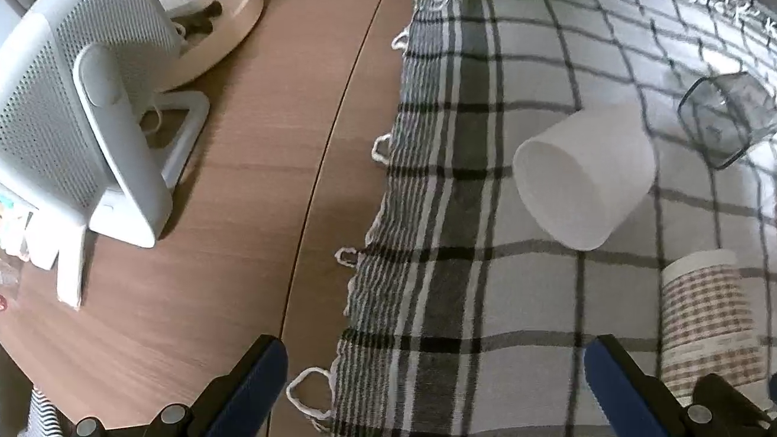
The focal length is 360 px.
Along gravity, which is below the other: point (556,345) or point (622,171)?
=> Point (556,345).
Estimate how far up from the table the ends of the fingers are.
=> 0.075 m.
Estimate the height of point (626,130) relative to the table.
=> 0.064 m.
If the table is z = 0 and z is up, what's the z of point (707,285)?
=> 0.051 m.
